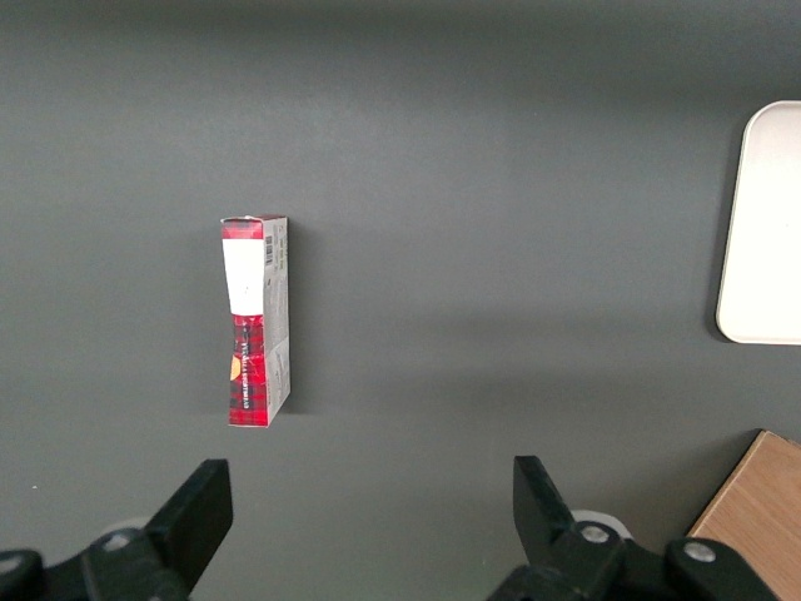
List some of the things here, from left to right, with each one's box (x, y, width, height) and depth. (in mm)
- red and white box: [222, 215, 68, 212], 429 mm
- brown wooden block: [688, 431, 113, 170], 541 mm
- white tray: [717, 101, 84, 243], 545 mm

